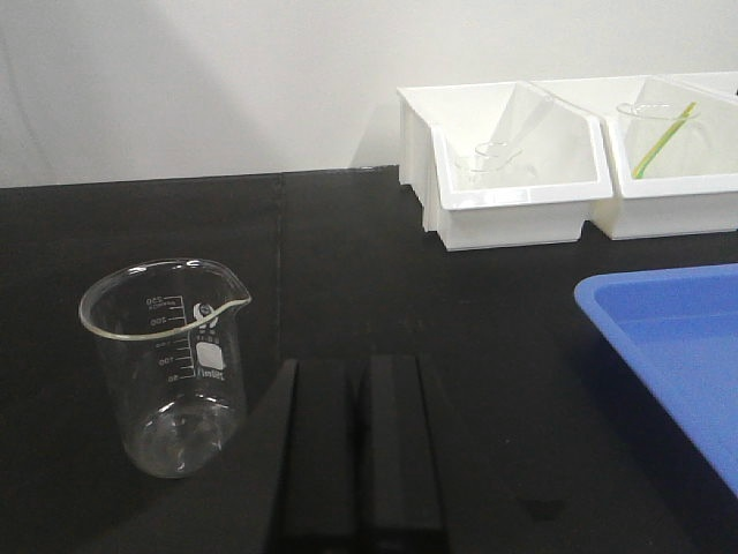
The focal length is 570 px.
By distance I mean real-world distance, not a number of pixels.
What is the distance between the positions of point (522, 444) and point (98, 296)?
0.820 ft

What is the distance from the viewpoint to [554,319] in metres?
0.435

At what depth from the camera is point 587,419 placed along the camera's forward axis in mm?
344

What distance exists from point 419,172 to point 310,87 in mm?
190

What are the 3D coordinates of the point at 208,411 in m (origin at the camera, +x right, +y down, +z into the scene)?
(-0.079, 0.085, 0.301)

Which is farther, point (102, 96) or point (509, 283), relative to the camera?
point (102, 96)

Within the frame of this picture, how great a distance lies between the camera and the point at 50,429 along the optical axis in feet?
1.134

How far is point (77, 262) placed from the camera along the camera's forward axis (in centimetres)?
53.2

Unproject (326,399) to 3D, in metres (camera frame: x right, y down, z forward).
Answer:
(-0.005, 0.025, 0.096)

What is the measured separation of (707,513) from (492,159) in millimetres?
457

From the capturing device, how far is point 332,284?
1.598 ft

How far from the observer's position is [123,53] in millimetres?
669

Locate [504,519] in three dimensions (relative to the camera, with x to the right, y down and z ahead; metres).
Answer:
(0.017, 0.032, 0.068)

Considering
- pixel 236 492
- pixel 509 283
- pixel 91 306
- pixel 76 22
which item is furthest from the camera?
pixel 76 22

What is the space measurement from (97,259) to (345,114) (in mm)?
351

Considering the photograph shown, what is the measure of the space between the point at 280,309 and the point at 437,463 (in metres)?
0.382

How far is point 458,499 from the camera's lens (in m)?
0.072

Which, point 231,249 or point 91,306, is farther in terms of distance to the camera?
point 231,249

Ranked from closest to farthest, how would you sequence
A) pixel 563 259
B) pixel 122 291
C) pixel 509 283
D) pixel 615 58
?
pixel 122 291 → pixel 509 283 → pixel 563 259 → pixel 615 58

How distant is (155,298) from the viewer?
1.103 ft

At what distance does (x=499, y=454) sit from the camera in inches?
12.69

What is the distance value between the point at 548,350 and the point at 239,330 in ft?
0.740

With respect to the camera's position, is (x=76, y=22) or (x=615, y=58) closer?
(x=76, y=22)
